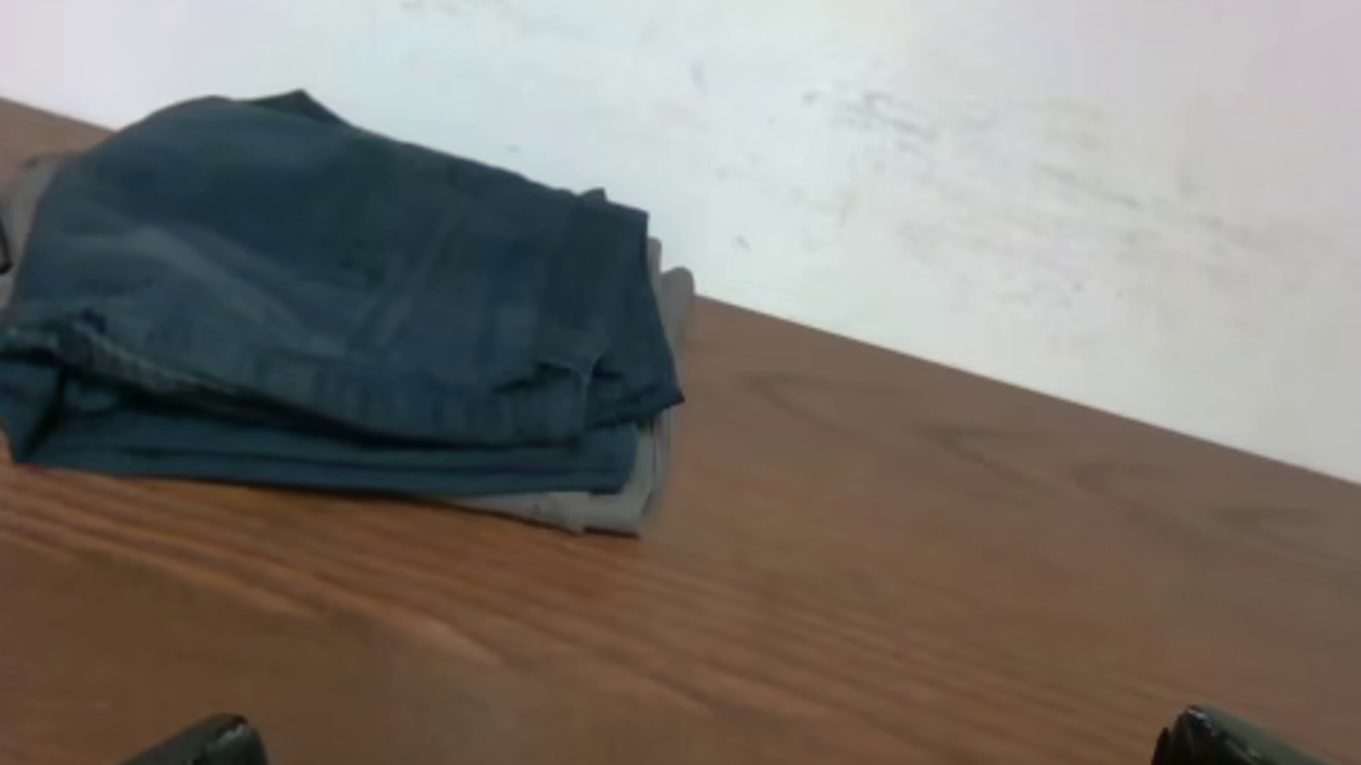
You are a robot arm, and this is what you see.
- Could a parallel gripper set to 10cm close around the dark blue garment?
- no
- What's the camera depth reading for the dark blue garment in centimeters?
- about 38.0cm
